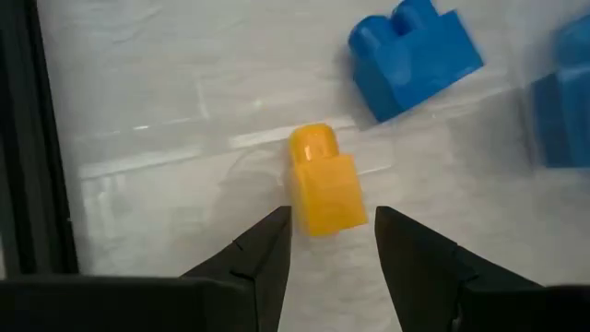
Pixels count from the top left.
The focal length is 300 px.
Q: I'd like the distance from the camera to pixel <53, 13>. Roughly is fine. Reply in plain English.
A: Pixel <53, 13> has a depth from the camera of 167mm.
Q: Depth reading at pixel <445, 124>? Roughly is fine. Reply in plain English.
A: From the look of it, pixel <445, 124> is 205mm from the camera.
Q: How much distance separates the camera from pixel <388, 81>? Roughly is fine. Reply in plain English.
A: The camera is separated from pixel <388, 81> by 163mm.
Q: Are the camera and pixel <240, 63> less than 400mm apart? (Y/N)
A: Y
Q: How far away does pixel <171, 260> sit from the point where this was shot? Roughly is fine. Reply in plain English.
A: Seen from the camera, pixel <171, 260> lies at a depth of 167mm.
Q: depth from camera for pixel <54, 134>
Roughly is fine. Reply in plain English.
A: The estimated depth of pixel <54, 134> from the camera is 157mm.
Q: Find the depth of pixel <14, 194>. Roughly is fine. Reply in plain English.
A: The distance from the camera to pixel <14, 194> is 141mm.
